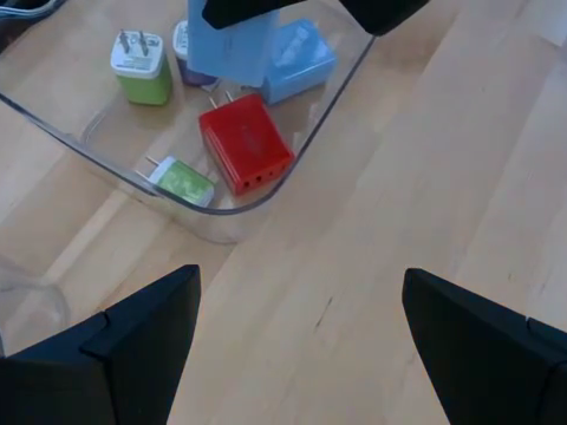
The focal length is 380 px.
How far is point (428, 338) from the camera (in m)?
0.092
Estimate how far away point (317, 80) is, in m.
0.298
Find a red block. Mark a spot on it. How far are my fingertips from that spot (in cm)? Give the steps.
Where the fingertips would meet: at (300, 283), depth ≈ 11.0 cm
Red block: at (249, 149), depth ≈ 26.1 cm
Forward = object depth − fingertip depth = 26.1 − 11.0 = 15.1 cm
Right of the fingertips ≈ -2.0 cm
Down from the fingertips ≈ -6.5 cm
Straight-line distance = √(forward² + right² + down²) = √(15.1² + (-2.0)² + (-6.5)²) = 16.6 cm
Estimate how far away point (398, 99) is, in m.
0.312
